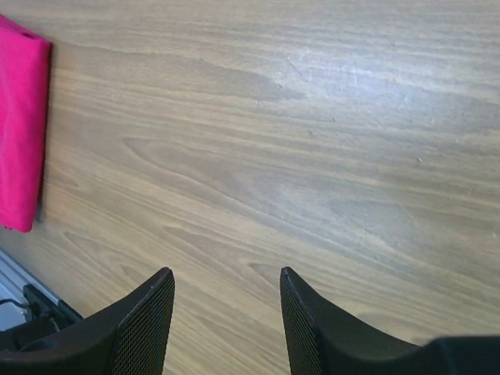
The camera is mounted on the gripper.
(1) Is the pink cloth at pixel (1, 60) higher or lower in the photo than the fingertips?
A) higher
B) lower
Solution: A
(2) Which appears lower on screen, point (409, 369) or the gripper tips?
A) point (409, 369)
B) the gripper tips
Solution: A
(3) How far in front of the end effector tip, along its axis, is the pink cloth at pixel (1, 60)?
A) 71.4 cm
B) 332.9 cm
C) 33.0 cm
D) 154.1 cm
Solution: C
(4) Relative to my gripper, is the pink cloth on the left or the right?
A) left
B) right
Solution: A
